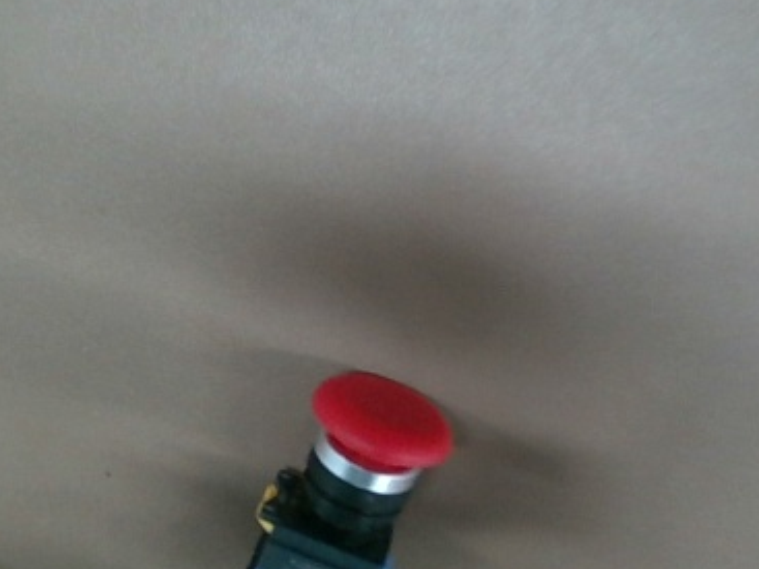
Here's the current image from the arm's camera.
The true width of the red button is 1.5 inches.
